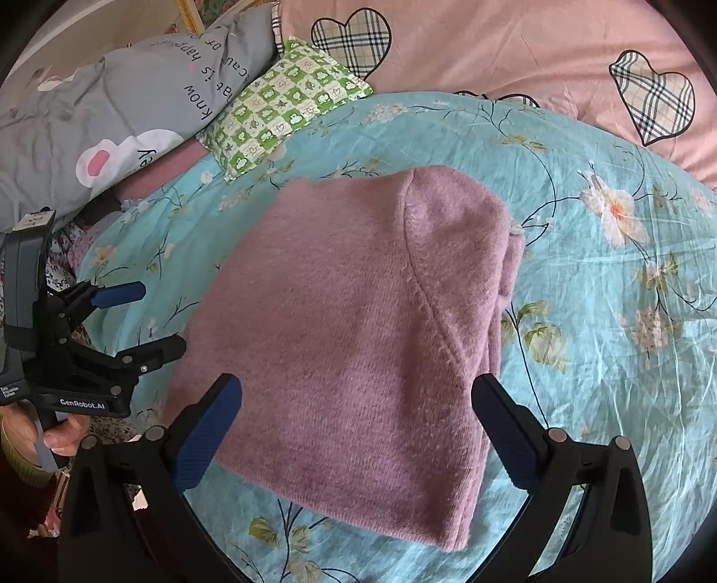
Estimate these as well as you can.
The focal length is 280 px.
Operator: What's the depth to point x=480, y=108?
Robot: 345 mm
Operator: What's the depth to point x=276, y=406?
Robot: 144 mm
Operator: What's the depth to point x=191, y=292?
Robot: 292 mm
